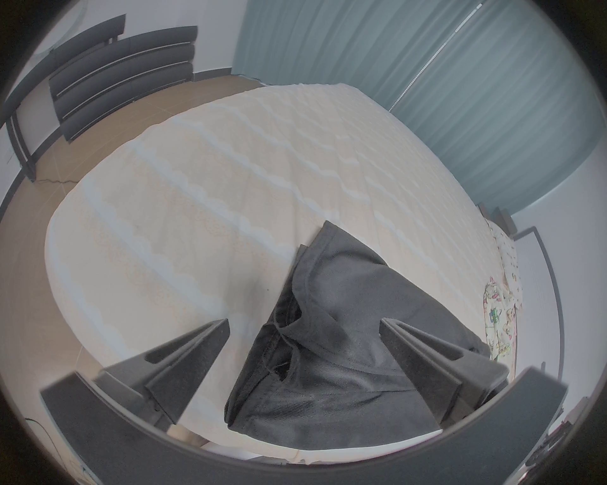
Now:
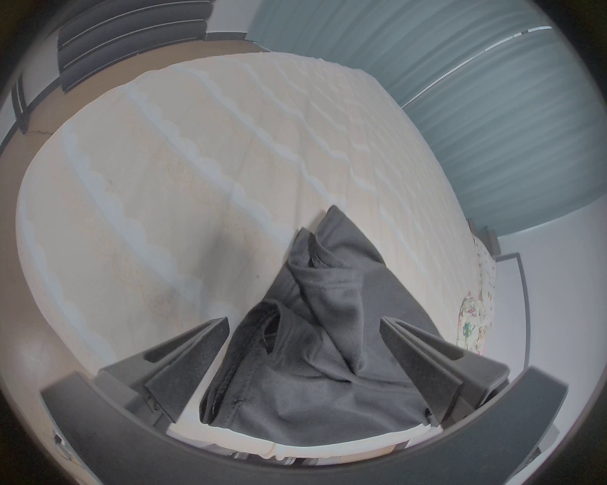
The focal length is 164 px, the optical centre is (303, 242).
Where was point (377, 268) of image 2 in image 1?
[379, 270]
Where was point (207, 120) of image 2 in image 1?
[209, 166]
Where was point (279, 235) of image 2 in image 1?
[282, 253]
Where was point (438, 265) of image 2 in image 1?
[449, 257]
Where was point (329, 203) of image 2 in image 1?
[323, 219]
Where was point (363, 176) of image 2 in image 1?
[355, 188]
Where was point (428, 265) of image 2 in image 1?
[438, 259]
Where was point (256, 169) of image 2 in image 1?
[256, 201]
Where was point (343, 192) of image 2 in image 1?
[336, 206]
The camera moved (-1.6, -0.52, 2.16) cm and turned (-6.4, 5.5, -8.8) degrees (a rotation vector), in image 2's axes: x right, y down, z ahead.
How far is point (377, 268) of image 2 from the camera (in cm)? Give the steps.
Match in image 1: (379, 270)
Lens distortion: small
Corrected for the turn = (379, 270) rotated by (6.4, -5.5, 8.8) degrees = (356, 260)
Disparity in x = 356 - 377 = -21 px
Pixels from centre = 356 - 303 = 53 px
Depth = (focal length * move right - pixels from centre * move ahead) / disparity = (164 * (-1.6) - 53 * 2.16) / (-21) = (-262.4 - 114.48) / (-21) = -376.88 / (-21) = 17.9 cm
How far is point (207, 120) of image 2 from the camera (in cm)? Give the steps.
Match in image 1: (209, 166)
Lens distortion: too large to triangulate
Depth by eye ~ 12.6 cm
